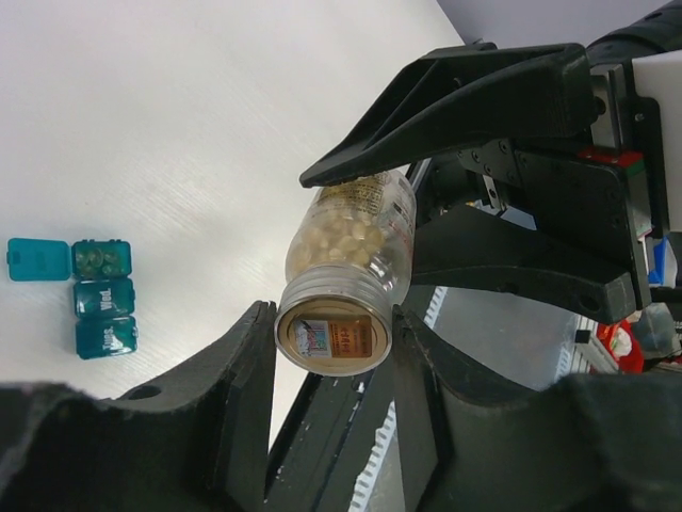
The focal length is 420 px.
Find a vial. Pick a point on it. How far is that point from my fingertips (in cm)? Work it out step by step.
Where the fingertips would meet: pixel (332, 309), depth ≈ 14.9 cm
Vial: pixel (348, 256), depth ≈ 14.9 cm
Forward = object depth - fingertip depth = 14.9 - 14.9 = 0.0 cm
Right of the fingertips ≈ 0.6 cm
Down from the fingertips ≈ -1.9 cm
Distance = sqrt(forward^2 + right^2 + down^2) = sqrt(0.0^2 + 0.6^2 + (-1.9)^2) = 2.0 cm
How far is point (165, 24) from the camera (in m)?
0.378
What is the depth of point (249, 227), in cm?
41.1
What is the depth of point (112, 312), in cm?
30.9
